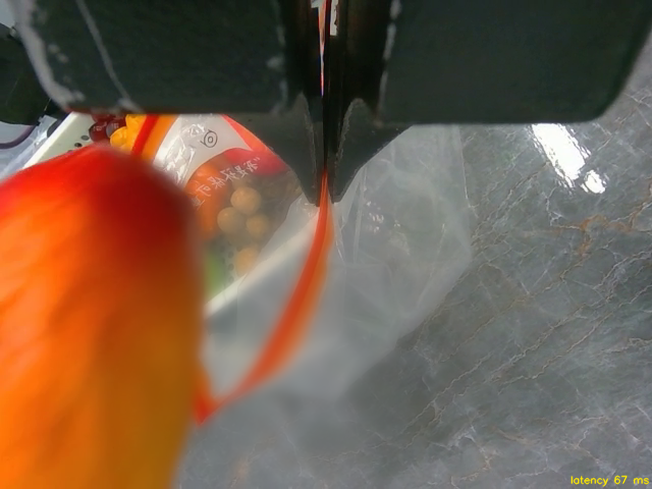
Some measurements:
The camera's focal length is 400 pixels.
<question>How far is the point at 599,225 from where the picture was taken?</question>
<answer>27.8 cm.</answer>
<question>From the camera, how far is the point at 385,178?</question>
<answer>33.4 cm.</answer>
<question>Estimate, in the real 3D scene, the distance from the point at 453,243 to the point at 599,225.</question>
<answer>9.9 cm.</answer>
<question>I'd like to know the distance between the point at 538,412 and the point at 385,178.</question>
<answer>20.9 cm.</answer>
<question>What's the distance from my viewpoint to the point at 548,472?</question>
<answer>28.0 cm.</answer>
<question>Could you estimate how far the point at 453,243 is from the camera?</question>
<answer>31.6 cm.</answer>
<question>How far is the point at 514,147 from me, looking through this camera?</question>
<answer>30.3 cm.</answer>
